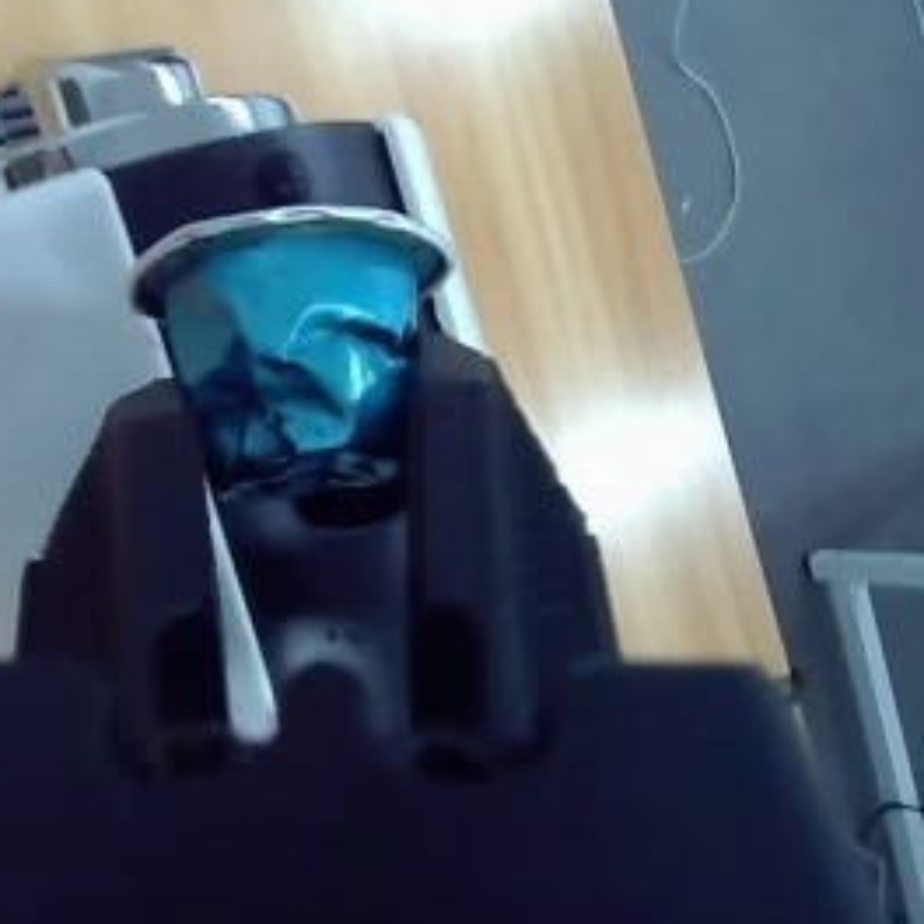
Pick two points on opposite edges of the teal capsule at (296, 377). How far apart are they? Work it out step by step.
Real span: about 2.9 cm
Edge pixels: (292, 208), (300, 481)
Apparent span = sqrt((300 - 292)^2 + (481 - 208)^2) = 273 px
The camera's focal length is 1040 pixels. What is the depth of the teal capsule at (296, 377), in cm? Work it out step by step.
Distance from the camera = focal length * real span / apparent span = 1040 * 2.9 / 273 = 11.0 cm
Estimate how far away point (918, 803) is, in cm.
184.4
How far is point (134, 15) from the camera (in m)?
0.382
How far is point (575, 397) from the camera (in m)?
0.487
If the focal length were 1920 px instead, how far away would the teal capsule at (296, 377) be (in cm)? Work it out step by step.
Distance from the camera = focal length * real span / apparent span = 1920 * 2.9 / 273 = 20.4 cm
